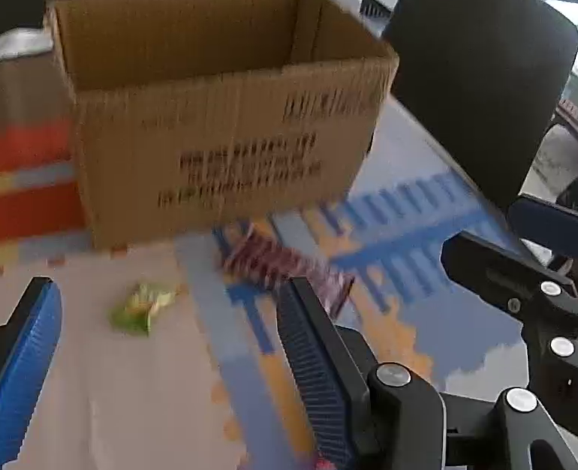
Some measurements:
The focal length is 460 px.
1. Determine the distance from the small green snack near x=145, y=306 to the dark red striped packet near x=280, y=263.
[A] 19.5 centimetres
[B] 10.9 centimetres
[B]
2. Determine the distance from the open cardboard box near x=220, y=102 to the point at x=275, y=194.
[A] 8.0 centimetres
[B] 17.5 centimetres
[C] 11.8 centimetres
[C]
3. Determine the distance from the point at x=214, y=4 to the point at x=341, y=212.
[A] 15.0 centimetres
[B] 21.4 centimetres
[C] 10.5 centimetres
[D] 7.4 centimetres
[B]
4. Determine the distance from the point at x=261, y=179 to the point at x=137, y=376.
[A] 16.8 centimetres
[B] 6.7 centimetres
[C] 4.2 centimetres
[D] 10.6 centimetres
[A]
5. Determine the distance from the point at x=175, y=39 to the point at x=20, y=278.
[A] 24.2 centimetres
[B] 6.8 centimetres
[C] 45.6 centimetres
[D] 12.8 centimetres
[A]
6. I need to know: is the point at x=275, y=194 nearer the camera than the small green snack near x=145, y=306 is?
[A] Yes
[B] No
[B]
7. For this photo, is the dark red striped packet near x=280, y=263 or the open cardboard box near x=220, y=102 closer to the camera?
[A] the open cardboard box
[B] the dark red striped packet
[A]
